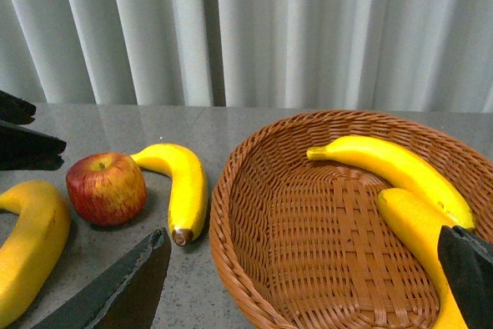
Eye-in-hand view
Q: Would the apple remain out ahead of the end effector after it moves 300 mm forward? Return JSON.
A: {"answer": false}
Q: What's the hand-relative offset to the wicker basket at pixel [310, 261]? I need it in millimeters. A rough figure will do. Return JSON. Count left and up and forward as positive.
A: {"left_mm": -28, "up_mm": -147, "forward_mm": 127}
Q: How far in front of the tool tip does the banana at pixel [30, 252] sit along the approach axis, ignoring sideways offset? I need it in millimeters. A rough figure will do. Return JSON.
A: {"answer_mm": 115}
